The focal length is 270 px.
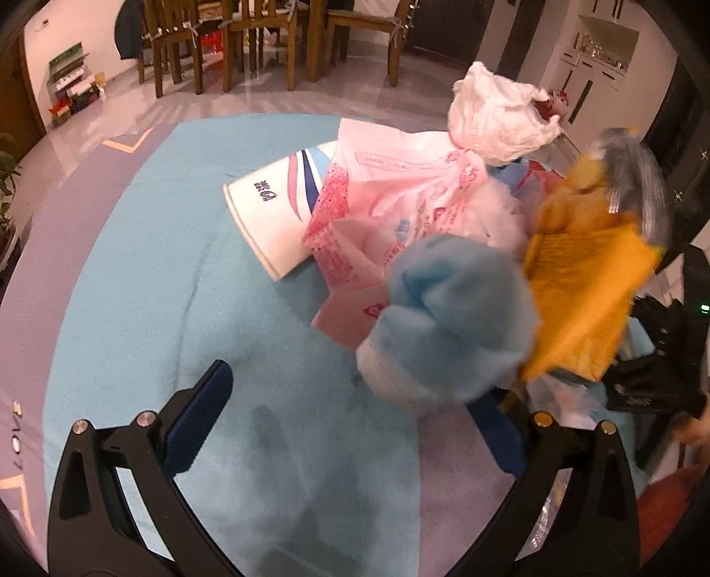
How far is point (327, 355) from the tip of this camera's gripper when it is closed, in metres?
0.04

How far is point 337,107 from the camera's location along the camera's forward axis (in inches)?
42.12

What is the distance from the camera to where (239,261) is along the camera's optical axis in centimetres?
18.9

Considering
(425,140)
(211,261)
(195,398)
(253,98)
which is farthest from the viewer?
(253,98)

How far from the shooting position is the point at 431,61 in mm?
2158

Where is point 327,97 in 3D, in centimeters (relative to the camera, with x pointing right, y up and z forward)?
(-8.8, 94.0, 112.4)

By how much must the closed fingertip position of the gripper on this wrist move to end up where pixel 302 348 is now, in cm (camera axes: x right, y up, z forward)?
(-2.6, -0.4, 3.3)

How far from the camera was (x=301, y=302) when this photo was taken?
0.18 metres

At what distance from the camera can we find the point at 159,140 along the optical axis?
26.6 centimetres

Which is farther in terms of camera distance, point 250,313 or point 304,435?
point 250,313

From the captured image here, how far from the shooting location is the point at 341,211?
0.479 ft

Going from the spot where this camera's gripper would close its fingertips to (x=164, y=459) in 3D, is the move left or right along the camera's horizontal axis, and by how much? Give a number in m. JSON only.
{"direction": "left", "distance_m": 0.052}

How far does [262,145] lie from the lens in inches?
10.35

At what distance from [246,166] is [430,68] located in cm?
275.0

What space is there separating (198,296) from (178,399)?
0.363 ft

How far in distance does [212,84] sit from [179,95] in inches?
8.38

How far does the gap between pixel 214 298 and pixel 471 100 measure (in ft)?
0.72

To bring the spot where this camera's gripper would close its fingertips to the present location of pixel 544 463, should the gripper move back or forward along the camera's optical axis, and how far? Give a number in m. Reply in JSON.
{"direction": "back", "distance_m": 0.085}

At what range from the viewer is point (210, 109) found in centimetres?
99.4

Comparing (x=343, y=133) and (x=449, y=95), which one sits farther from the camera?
(x=449, y=95)

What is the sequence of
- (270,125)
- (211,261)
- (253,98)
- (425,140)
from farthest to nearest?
1. (253,98)
2. (270,125)
3. (211,261)
4. (425,140)

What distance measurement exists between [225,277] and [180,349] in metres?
0.06

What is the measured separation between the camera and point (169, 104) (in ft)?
3.41

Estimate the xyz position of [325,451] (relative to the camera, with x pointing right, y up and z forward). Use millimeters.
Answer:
(-11, -93, 134)

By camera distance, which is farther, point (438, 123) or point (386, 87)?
point (386, 87)

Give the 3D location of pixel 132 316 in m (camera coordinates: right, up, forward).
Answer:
(-0.160, -0.023, 0.159)

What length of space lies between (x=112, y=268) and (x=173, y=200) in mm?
87
